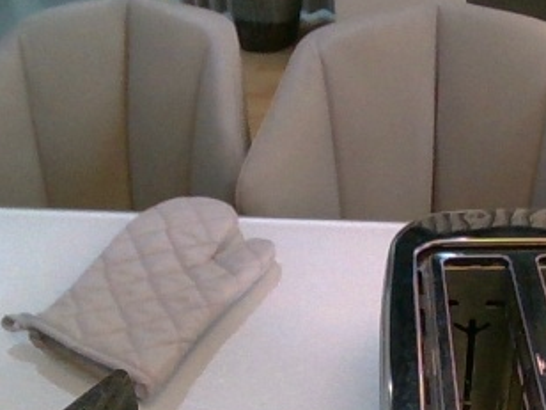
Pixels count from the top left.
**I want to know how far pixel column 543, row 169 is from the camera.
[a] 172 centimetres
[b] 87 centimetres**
b

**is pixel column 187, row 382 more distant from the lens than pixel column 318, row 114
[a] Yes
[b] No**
b

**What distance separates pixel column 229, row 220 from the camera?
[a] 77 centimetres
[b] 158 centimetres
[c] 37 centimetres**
a

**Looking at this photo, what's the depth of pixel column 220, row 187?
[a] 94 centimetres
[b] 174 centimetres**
a

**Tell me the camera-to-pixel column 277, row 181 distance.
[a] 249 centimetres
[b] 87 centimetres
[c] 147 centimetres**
b

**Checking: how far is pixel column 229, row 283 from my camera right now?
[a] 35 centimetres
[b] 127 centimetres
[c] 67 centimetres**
c

